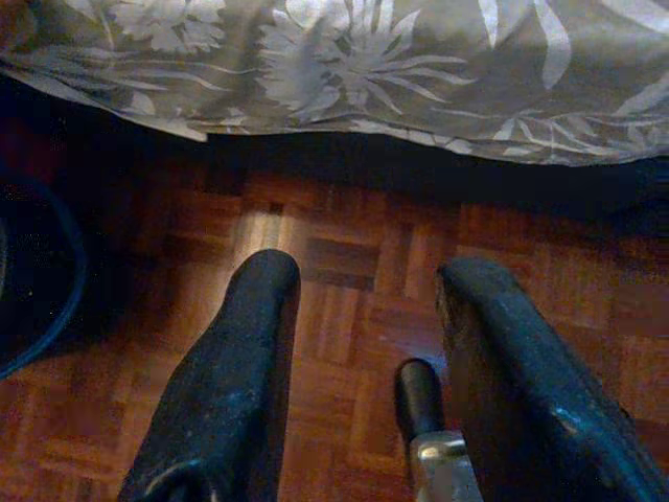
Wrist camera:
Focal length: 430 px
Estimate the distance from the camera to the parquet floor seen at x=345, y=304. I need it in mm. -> Approx. 674 mm
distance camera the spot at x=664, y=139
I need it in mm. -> Approx. 334 mm
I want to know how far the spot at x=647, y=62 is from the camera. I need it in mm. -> Approx. 277 mm
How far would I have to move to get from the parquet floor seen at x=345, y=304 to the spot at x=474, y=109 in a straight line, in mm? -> Approx. 398 mm
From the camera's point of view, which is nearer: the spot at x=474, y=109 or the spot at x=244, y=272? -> The spot at x=244, y=272
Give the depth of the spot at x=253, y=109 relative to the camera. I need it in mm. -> Approx. 399 mm
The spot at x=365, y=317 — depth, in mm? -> Approx. 669 mm
